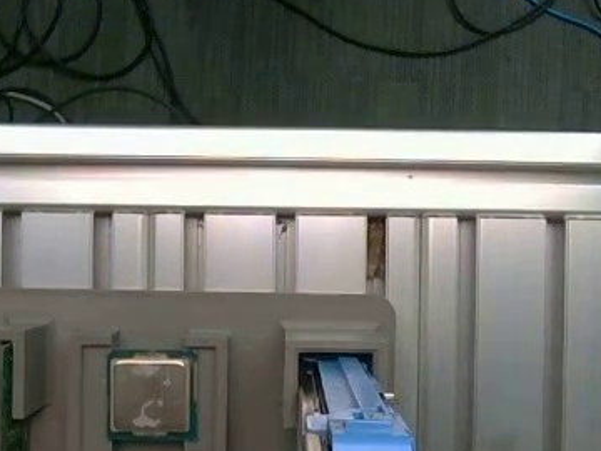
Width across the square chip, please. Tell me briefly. Looks like 3.4 cm.
